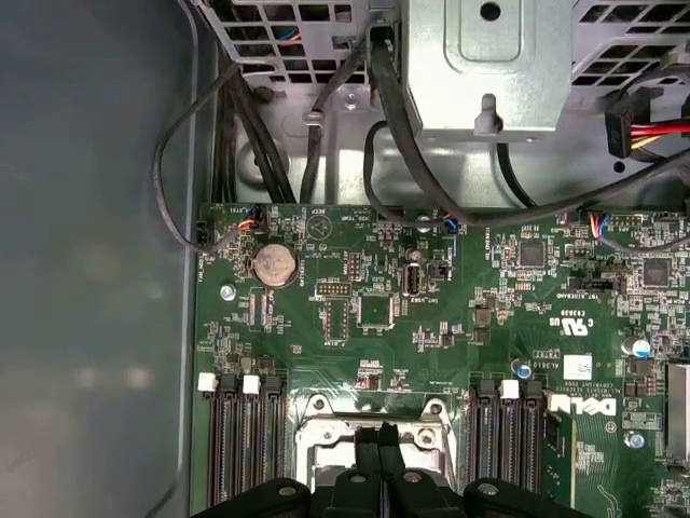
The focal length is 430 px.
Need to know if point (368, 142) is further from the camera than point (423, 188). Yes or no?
yes
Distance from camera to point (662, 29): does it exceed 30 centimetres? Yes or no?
no
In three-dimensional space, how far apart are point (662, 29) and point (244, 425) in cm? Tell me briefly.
About 24.3 centimetres.
